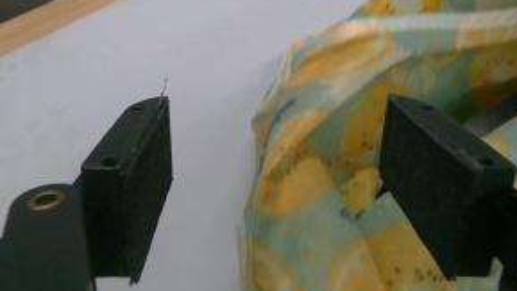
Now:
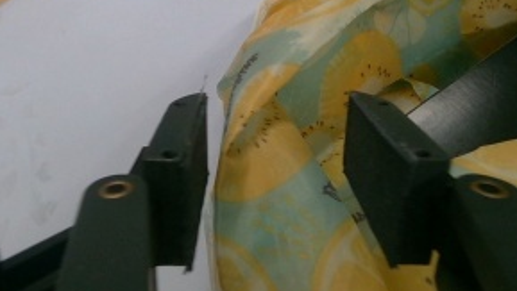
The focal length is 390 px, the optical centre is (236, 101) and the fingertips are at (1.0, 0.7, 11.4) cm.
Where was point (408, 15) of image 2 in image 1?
[421, 70]
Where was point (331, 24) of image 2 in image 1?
[356, 79]
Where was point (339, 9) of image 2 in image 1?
[363, 68]
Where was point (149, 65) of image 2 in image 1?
[184, 97]
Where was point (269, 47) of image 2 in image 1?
[304, 95]
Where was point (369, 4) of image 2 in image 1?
[387, 65]
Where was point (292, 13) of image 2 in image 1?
[323, 67]
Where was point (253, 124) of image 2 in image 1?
[288, 156]
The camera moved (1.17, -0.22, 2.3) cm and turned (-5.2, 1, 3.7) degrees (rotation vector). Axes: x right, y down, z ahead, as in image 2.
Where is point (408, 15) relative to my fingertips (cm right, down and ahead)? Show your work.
Match in image 1: (421, 70)
Lens distortion: small
Corrected for the turn = (421, 70) rotated by (5.2, -1, -3.7) degrees = (411, 23)
Parallax in y = 23 - 15 = 8 px, too small to triangulate
Estimated depth: about 15.1 cm
Right of the camera = (x - centre x) * depth / focal length = (408 - 236) * 15.1 / 390 = 6.7 cm
Down from the camera = (y - centre y) * depth / focal length = (15 - 101) * 15.1 / 390 = -3.3 cm
From the fingertips = (right, down, depth) - fingertips = (6.7, -3.3, 15.1) - (1.0, 0.7, 11.4) = (5.7, -4.0, 3.7) cm
If I closed now, would that point be between the fingertips? no
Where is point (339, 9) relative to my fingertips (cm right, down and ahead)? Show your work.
Match in image 1: (363, 68)
Lens distortion: small
Corrected for the turn = (363, 68) rotated by (5.2, -1, -3.7) degrees = (354, 24)
Parallax in x = 354 - 339 = 15 px
Pixels from centre = 354 - 236 = 118 px
Depth = (focal length * move right - pixels from centre * move ahead) / parallax = (390 * 1.17 - 118 * 2.3) / 15 = (456.3 - 271.4) / 15 = 184.9 / 15 = 12.3 cm
Right of the camera = (x - centre x) * depth / focal length = (339 - 236) * 12.3 / 390 = 3.2 cm
Down from the camera = (y - centre y) * depth / focal length = (9 - 101) * 12.3 / 390 = -2.9 cm
From the fingertips = (right, down, depth) - fingertips = (3.2, -2.9, 12.3) - (1.0, 0.7, 11.4) = (2.2, -3.6, 0.9) cm
If I closed now, would that point be between the fingertips? no
